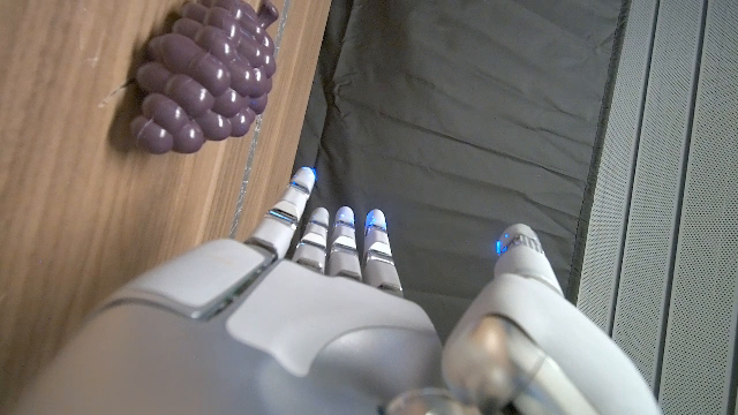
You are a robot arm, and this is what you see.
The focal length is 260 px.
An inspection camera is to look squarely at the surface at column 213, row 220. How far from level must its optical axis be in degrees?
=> 90
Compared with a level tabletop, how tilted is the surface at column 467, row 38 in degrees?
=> 88
